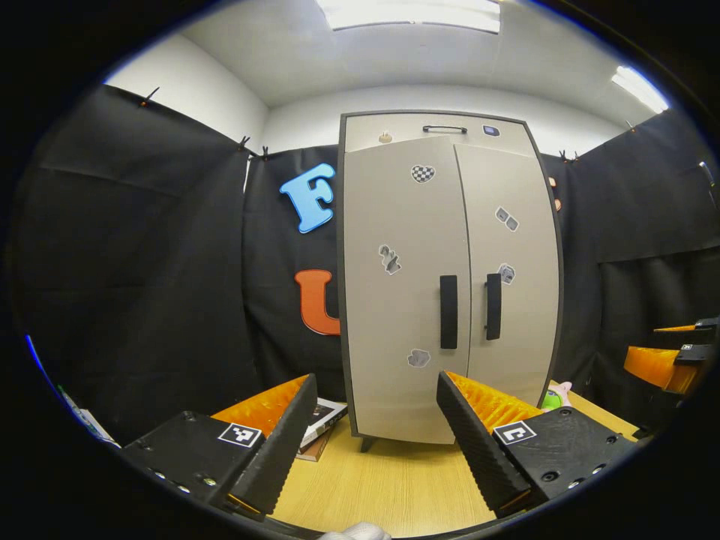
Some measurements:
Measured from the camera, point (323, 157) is 42 inches away.
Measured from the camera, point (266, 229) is 41 inches away.
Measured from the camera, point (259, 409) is 4 inches away.
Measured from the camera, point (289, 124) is 60 inches away.
